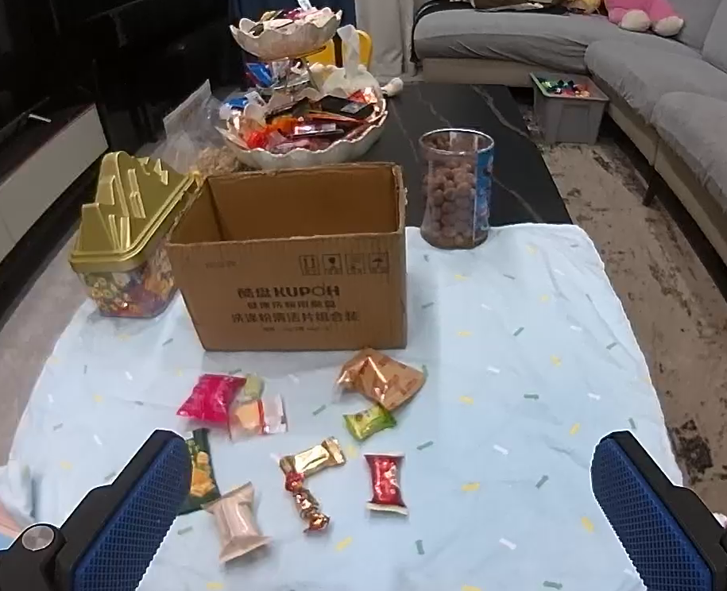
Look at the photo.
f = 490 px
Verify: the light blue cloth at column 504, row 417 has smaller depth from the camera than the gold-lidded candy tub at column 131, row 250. Yes.
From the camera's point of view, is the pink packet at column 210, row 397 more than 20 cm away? Yes.
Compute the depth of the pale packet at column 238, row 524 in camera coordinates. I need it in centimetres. 36.8 cm.
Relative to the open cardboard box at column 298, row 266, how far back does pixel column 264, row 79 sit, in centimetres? 63.9 cm.
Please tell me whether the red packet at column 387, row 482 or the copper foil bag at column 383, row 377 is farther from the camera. The copper foil bag.
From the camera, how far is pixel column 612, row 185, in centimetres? 153.8 cm.
